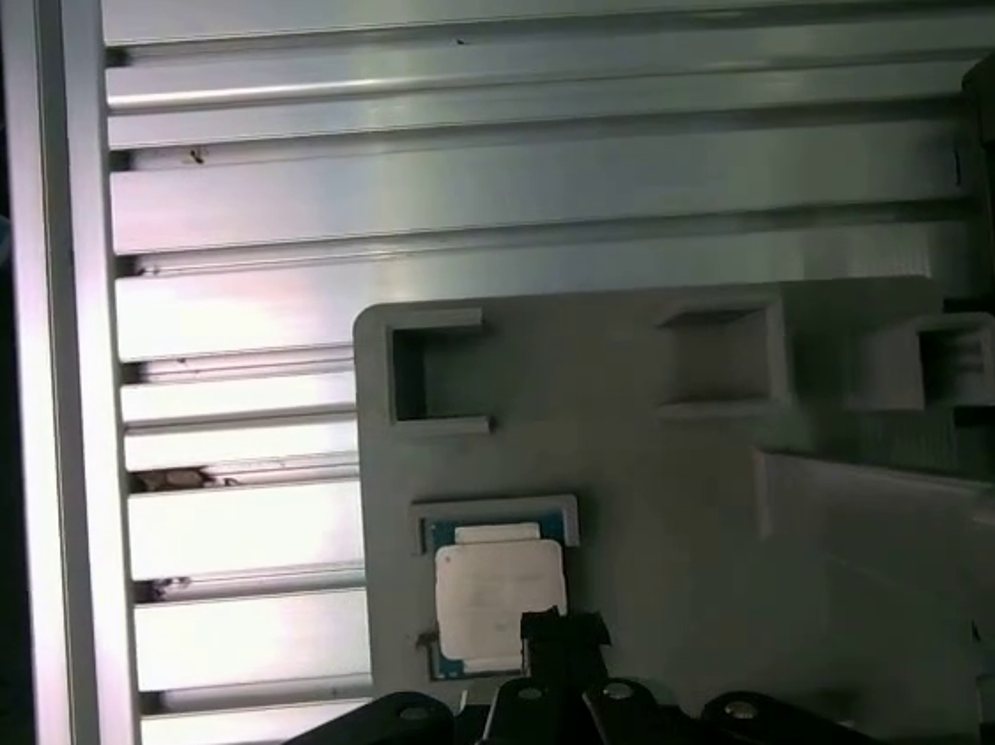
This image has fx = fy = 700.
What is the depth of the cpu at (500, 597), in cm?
23.3
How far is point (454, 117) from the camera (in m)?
0.263
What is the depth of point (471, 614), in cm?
23.3
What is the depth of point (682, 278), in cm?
26.1
